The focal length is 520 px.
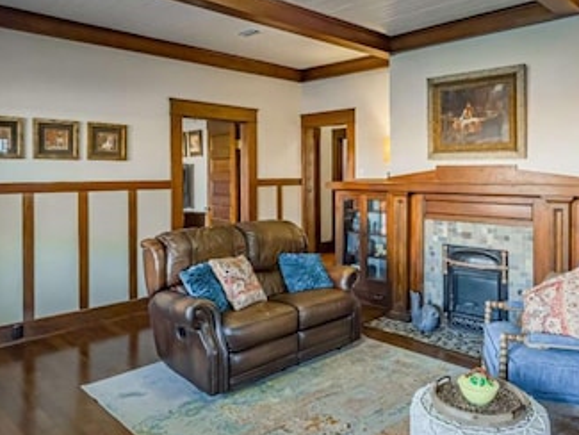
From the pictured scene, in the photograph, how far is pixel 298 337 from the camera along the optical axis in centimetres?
394

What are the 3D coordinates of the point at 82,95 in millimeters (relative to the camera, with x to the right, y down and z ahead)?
(-1964, -1184, 5385)

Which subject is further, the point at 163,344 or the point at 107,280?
the point at 107,280

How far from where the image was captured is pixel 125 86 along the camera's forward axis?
5660 mm

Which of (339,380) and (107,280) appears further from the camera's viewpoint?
(107,280)

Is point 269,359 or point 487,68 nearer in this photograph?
point 269,359

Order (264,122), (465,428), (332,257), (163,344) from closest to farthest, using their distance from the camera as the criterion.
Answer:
(465,428)
(163,344)
(264,122)
(332,257)

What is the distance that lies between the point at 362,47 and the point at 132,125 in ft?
8.29

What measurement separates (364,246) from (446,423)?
144 inches

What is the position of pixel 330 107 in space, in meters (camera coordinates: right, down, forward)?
(0.57, -1.43, 6.81)

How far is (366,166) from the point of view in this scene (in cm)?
636

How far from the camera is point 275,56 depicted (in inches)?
251

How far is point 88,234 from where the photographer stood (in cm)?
544

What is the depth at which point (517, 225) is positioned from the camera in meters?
4.29

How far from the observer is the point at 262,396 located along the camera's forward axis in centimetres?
350

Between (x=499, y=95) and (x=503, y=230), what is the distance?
3.92 feet

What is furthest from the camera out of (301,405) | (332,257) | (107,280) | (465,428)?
(332,257)

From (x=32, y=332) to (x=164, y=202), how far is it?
181 cm

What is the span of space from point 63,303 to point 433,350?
138 inches

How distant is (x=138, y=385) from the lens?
12.4 feet

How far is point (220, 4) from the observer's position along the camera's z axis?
397 cm

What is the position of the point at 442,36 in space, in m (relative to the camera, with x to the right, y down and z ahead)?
(1.46, -1.70, 4.79)

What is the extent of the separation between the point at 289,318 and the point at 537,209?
2209 millimetres
